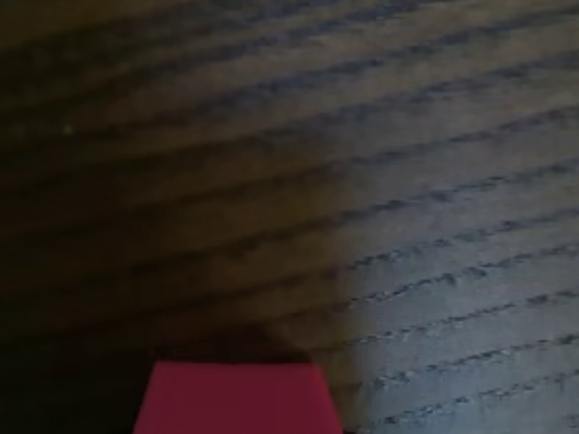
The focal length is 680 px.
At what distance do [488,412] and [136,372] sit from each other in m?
0.06

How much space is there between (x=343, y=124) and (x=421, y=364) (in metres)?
0.04

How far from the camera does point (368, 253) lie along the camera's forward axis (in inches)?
4.31

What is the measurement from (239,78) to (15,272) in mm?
45

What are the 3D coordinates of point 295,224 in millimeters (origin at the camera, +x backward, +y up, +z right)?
(-106, -1, 1)

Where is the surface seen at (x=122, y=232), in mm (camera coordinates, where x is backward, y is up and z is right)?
(-102, -2, -26)

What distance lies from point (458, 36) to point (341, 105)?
0.02 m

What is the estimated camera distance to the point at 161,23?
10.0 cm

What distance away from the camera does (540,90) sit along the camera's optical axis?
0.363 feet

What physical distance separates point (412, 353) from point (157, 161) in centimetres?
5.2

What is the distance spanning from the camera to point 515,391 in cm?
11.6

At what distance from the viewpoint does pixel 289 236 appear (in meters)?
0.11

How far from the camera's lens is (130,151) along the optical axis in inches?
3.99

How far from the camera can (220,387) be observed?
0.09m

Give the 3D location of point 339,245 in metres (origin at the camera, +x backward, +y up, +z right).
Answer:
(-0.108, -0.004, 0.008)

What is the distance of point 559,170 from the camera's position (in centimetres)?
11.3

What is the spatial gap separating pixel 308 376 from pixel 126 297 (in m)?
0.03

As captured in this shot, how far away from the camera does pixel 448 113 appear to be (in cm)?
10.9
